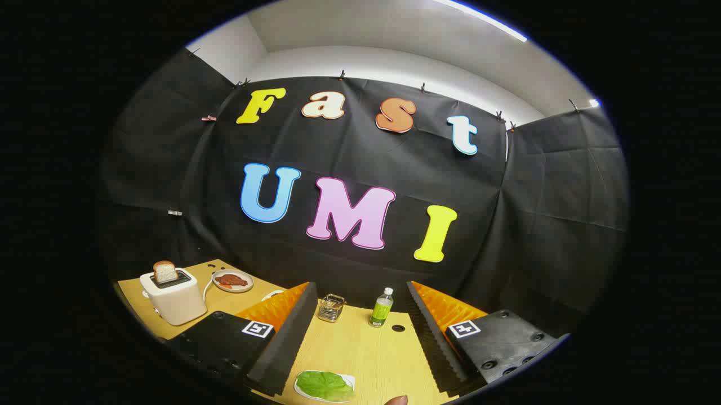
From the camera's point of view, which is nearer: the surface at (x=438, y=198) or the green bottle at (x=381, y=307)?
The green bottle at (x=381, y=307) sits closer.
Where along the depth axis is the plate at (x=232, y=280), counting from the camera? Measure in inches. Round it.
Roughly 24 in.
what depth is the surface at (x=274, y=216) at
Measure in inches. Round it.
Around 31 in.
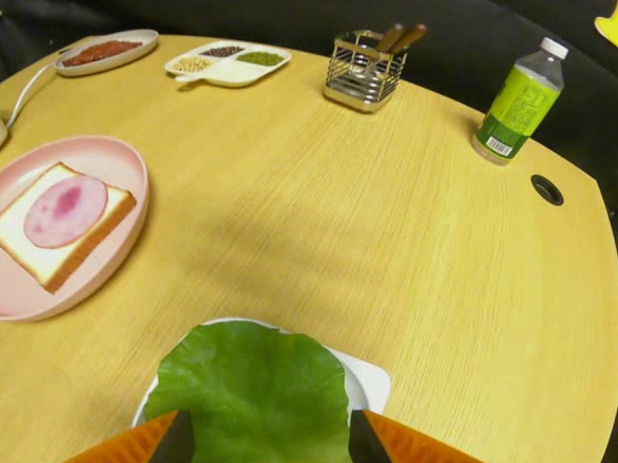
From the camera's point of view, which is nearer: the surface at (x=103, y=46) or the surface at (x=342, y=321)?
The surface at (x=342, y=321) sits closer.
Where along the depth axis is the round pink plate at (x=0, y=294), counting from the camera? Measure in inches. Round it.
Roughly 8 in.
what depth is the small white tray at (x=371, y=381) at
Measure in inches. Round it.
Around 8 in.
